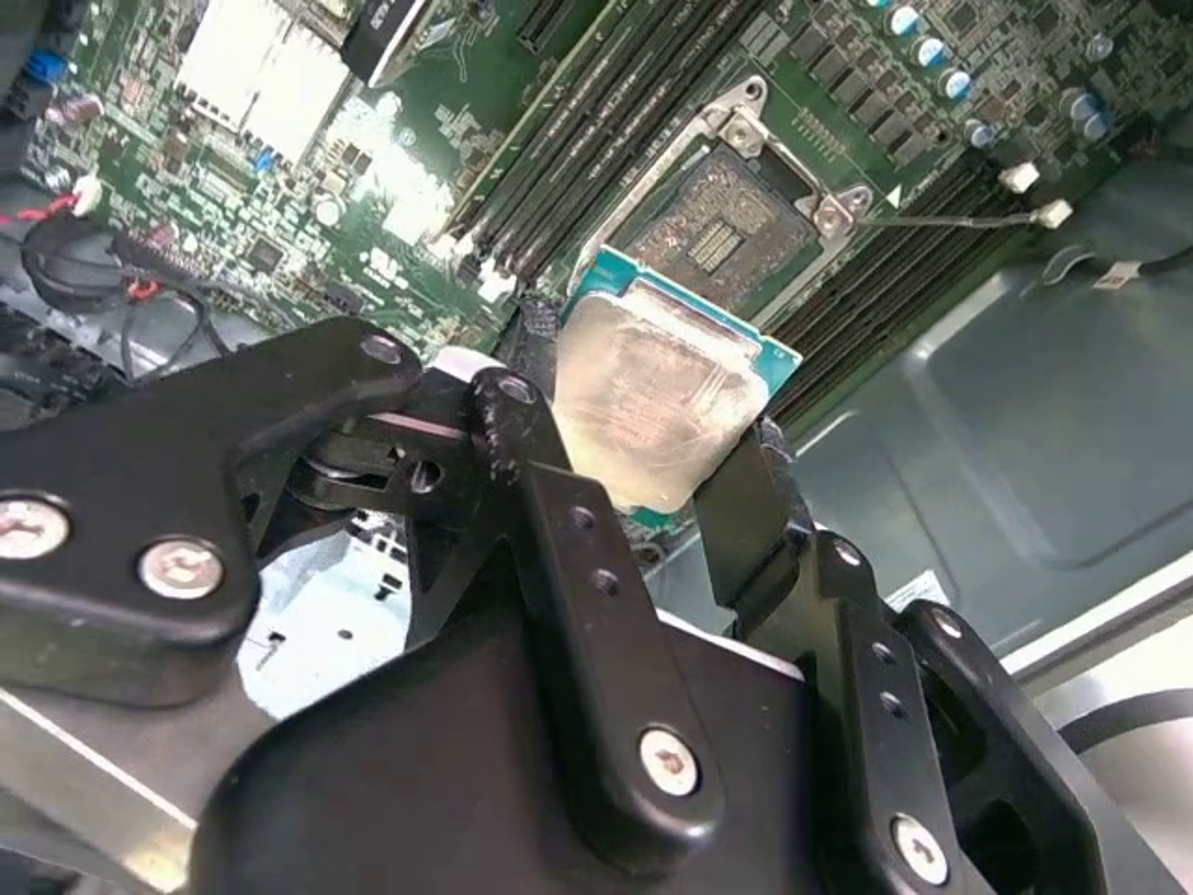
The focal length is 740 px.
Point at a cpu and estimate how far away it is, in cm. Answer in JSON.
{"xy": [653, 399], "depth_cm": 14.3}
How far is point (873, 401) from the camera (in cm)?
30.4
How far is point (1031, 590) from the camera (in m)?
0.201
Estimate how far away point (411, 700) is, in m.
0.063
